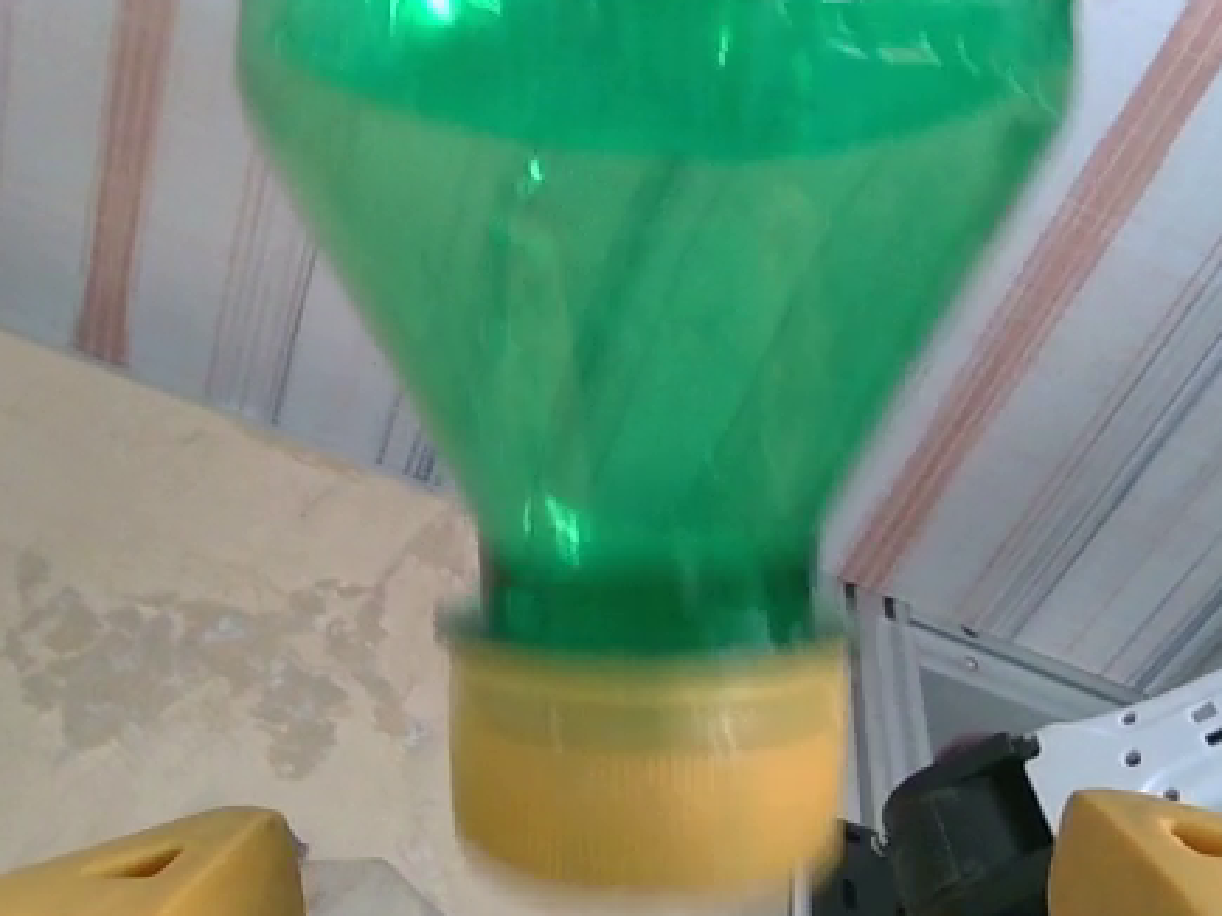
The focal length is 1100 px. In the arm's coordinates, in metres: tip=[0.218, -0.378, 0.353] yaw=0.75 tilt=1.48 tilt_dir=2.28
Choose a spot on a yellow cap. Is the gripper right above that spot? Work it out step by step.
Yellow cap: at (647, 754)
Where the gripper would land: (666, 844)
Offset right in the picture ≈ -0.007 m
Offset up in the picture ≈ -0.004 m
Picture right, in the arm's axes = (cos(yaw), sin(yaw)) = (cos(0.75), sin(0.75)) = (0.732, 0.682)
Picture up, in the arm's axes = (-sin(yaw), cos(yaw)) = (-0.682, 0.732)
Move = offset right * picture right + offset up * picture up = -0.007 * (0.732, 0.682) + (-0.004) * (-0.682, 0.732) = (-0.002, -0.008) m
Target = tip + move = (0.218, -0.378) + (-0.002, -0.008) = (0.216, -0.386) m
Length of the move = sqrt((-0.002)^2 + (-0.008)^2) = 0.008 m
Lined up (within 0.02 m)? 0.008 < 0.02, so yes
